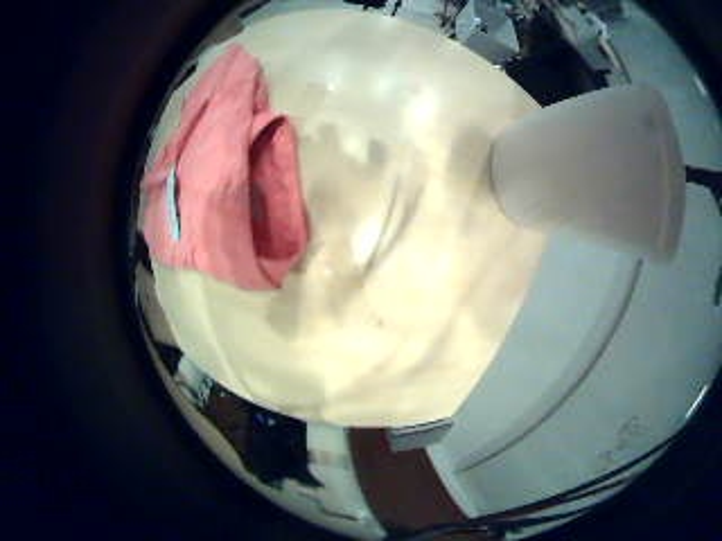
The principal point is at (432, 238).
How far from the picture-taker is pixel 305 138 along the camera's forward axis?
0.428 ft

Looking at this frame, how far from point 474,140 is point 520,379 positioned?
0.925 meters

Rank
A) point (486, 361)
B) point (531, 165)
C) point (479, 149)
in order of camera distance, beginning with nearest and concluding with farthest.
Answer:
point (531, 165), point (479, 149), point (486, 361)

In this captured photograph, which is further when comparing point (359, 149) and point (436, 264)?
point (436, 264)

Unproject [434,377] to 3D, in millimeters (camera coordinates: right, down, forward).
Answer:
(3, 263, 262)

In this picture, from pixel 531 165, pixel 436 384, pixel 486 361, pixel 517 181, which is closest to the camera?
pixel 531 165

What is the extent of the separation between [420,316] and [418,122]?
245mm

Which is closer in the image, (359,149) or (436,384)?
(359,149)

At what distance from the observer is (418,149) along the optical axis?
0.574 feet

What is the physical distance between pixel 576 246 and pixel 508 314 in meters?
0.481

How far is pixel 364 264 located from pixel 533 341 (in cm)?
76.6

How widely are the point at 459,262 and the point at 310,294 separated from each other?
190 mm

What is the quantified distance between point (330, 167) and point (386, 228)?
88mm

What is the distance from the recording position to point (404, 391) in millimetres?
247

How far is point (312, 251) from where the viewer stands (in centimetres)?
15.7

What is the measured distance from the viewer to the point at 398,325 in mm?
211

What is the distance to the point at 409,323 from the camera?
21.7cm

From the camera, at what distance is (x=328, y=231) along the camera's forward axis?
15.9 cm

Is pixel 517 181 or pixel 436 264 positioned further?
pixel 436 264

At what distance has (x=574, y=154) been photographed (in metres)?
0.100

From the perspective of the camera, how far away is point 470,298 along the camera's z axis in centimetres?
24.5

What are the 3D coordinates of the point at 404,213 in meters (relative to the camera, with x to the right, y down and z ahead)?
(-0.031, -0.028, 0.185)

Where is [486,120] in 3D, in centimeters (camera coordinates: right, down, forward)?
(7.2, -16.0, 19.5)
